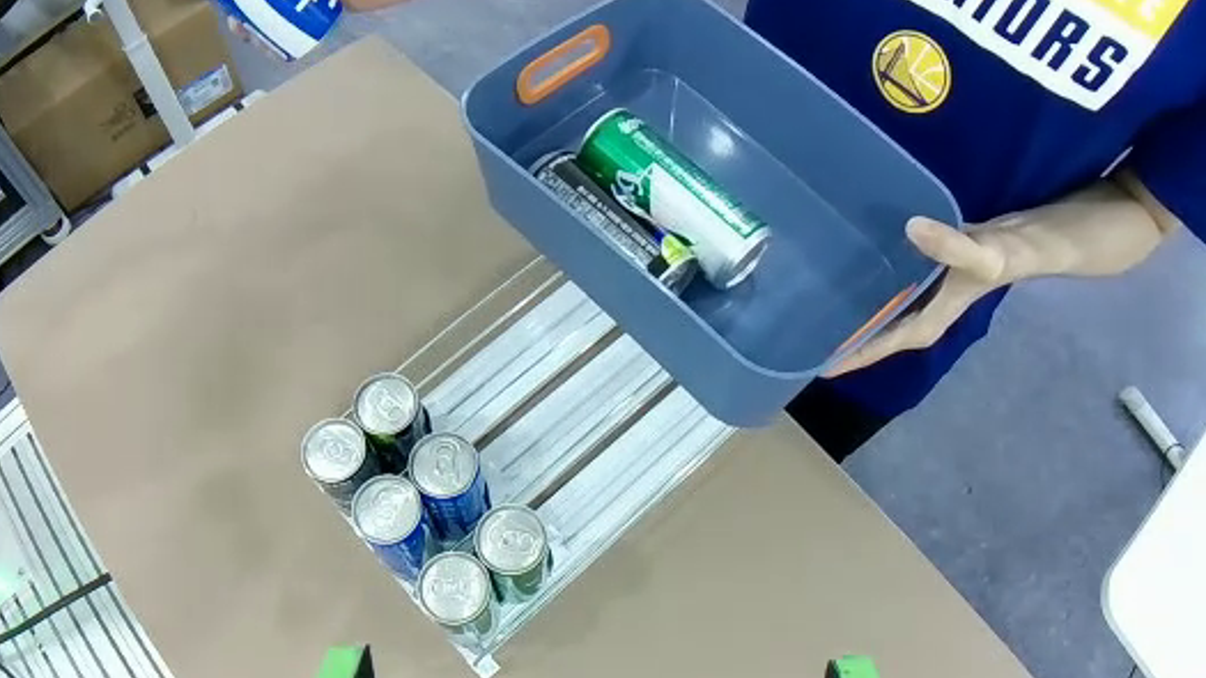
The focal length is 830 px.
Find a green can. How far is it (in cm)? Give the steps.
Pixel: (628, 157)
Edges: (592, 125), (754, 266)
Span in pixels = √((754 − 592)² + (266 − 125)²) = 215 px
Real span ≈ 13.6 cm
Depth = focal length × real span ÷ span in pixels = 830 × 13.6 ÷ 215 = 52.5 cm
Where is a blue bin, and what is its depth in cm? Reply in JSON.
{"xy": [660, 54], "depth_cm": 56.6}
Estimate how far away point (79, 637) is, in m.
0.80
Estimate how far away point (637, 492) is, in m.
0.74
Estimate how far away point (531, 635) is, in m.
0.70
